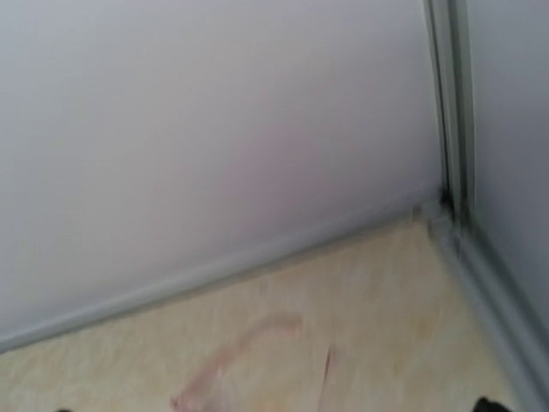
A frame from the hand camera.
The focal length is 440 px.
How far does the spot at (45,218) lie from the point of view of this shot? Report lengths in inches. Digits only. 19
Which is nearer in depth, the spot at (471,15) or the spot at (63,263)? spot at (471,15)
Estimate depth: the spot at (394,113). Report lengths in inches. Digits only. 18
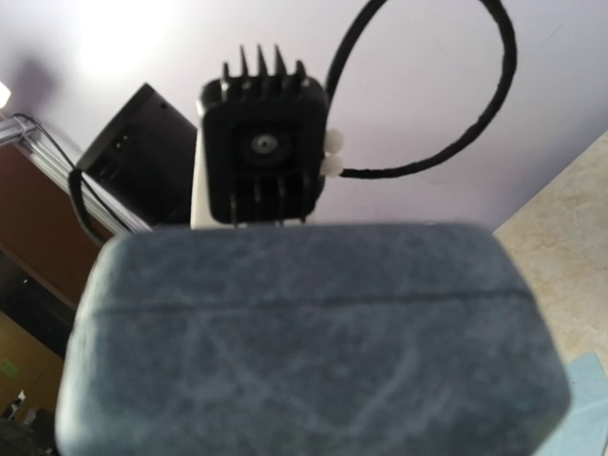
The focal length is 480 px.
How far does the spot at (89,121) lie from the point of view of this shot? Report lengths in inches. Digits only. 32
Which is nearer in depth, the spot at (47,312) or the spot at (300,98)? spot at (300,98)
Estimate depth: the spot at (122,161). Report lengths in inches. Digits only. 9
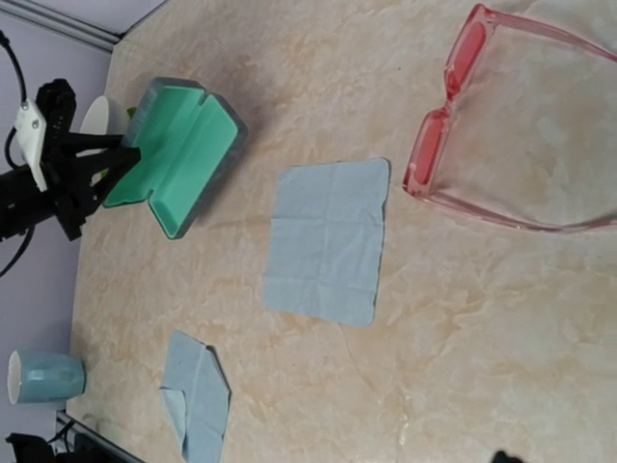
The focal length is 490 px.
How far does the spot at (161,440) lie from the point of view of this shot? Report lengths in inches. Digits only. 22
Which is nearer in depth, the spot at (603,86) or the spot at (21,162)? spot at (603,86)
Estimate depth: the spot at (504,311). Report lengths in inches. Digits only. 12
